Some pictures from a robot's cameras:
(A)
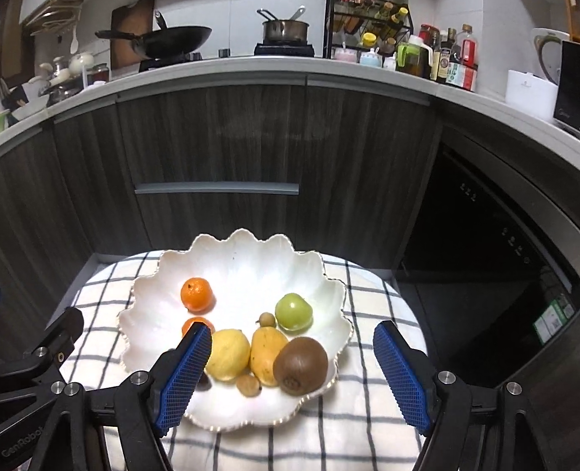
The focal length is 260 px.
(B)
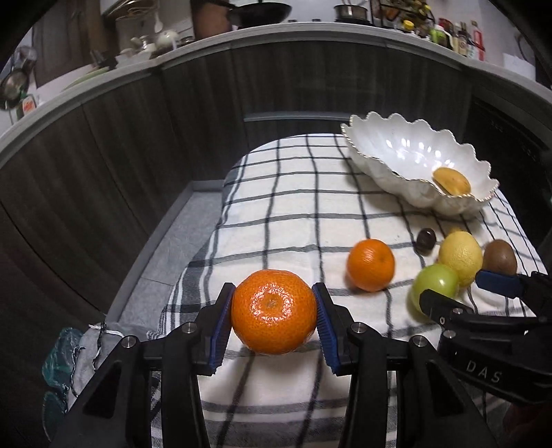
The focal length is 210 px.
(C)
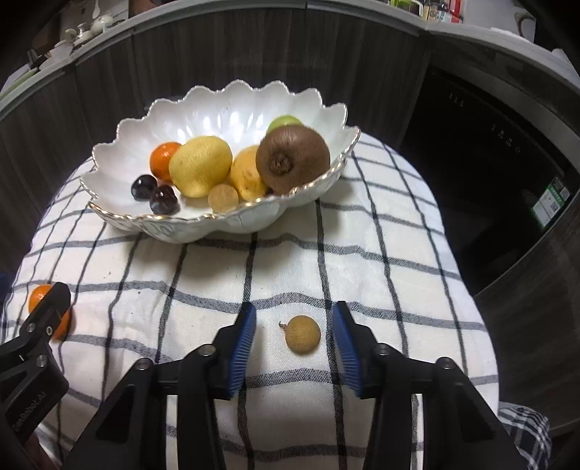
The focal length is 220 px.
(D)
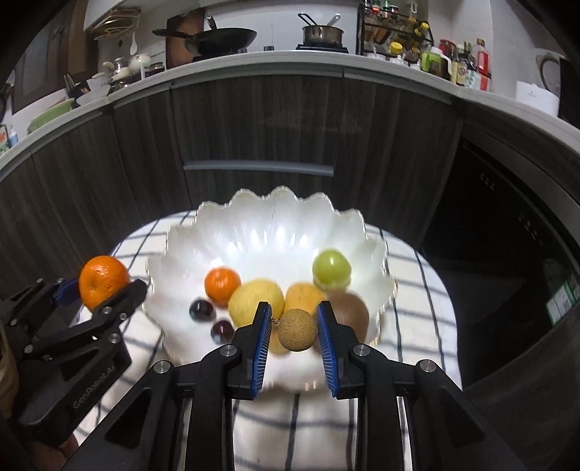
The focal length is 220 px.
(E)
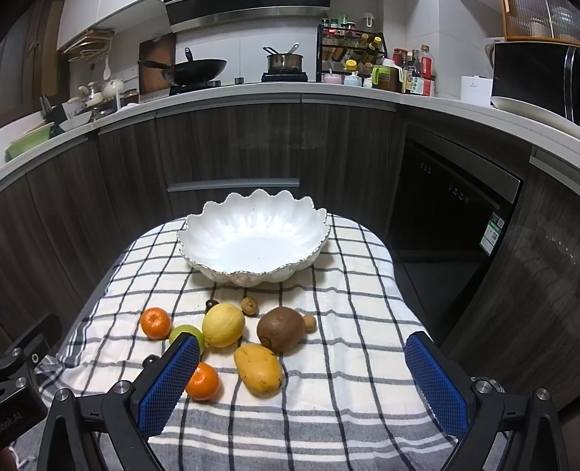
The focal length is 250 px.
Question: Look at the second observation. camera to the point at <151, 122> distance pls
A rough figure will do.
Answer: Around 29 inches.

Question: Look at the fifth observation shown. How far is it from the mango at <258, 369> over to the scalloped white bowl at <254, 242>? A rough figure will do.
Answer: ~12 inches

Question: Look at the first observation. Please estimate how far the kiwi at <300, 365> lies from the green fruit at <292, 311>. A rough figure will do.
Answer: I get 4 inches.

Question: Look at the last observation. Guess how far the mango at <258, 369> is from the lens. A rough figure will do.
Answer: It's roughly 10 inches from the lens.

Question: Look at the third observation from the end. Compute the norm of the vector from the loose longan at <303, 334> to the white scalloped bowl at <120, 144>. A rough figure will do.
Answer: Close to 11 inches.

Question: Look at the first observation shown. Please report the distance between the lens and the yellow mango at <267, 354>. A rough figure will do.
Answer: It's about 10 inches away.

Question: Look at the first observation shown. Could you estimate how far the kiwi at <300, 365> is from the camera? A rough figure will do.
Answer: 9 inches from the camera.

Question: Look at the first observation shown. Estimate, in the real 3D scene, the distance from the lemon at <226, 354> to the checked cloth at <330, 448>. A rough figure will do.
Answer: ~6 inches

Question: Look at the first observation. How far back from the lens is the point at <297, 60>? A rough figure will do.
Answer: Close to 22 inches.

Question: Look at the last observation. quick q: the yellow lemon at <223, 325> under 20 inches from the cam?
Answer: yes

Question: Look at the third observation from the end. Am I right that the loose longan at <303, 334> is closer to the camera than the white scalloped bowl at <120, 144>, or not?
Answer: yes

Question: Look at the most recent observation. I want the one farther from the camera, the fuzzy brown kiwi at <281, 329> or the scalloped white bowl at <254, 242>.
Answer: Probably the scalloped white bowl.

